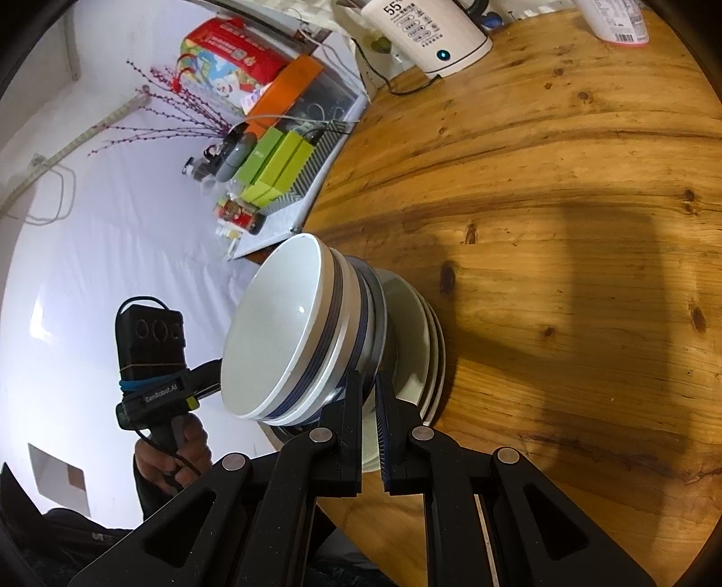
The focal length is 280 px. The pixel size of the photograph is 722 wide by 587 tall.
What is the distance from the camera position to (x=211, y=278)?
106.9 cm

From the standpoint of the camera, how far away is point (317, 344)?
116mm

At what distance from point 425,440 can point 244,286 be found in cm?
122.5

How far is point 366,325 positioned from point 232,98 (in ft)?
2.682

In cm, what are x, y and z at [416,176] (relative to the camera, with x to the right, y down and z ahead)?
(6.0, -14.0, 27.1)

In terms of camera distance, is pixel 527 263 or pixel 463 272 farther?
pixel 463 272

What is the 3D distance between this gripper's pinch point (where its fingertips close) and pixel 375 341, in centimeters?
2.1

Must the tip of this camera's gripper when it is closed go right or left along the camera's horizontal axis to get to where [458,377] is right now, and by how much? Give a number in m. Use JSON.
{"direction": "right", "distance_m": 0.059}

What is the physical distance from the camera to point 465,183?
0.699ft

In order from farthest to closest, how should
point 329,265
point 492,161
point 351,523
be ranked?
point 492,161
point 351,523
point 329,265

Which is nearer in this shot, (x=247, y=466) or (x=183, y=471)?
(x=247, y=466)

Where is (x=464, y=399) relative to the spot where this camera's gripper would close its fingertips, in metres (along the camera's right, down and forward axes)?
(0.061, 0.019, 0.022)

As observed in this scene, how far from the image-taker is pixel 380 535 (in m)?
0.147

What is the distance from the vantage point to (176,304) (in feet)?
3.225

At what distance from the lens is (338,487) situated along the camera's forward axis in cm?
6.5

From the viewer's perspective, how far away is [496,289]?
16.1cm

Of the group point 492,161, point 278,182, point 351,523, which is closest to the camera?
point 351,523

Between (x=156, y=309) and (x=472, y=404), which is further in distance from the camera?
(x=156, y=309)

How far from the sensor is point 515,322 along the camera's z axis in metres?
0.144

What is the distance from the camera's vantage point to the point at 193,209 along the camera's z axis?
967mm

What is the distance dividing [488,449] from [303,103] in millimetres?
773

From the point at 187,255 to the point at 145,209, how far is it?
0.291m

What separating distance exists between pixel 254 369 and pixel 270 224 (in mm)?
615

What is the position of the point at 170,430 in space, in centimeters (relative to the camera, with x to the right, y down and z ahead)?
(-17.6, 11.4, 19.4)

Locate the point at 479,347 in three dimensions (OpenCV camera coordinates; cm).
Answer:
(7.2, 2.5, 15.7)

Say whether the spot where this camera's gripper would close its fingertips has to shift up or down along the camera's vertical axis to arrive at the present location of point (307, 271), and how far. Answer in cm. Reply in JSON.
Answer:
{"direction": "up", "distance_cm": 5.8}

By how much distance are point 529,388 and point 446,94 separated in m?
0.385
